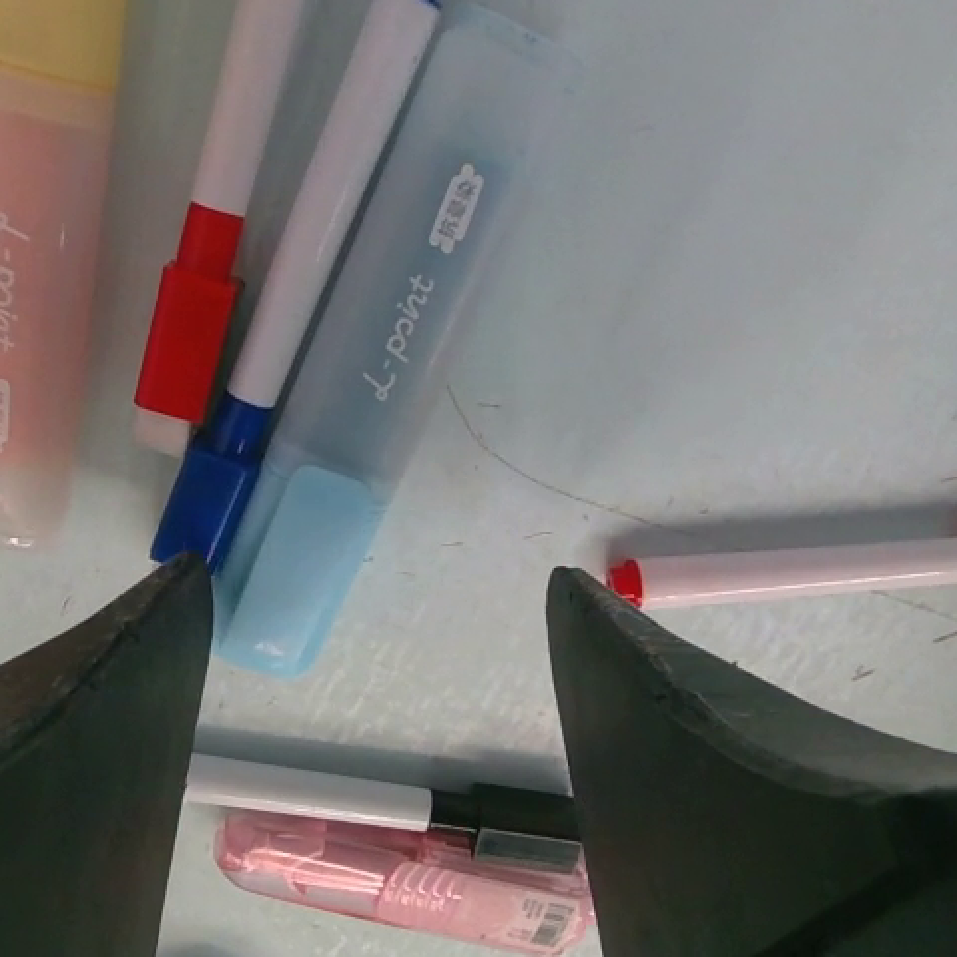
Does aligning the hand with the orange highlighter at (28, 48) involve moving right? no
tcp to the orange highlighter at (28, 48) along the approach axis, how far Roughly 0.038 metres.
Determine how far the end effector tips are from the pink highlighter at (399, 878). 0.075 metres in a straight line.
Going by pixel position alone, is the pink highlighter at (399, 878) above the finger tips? No.
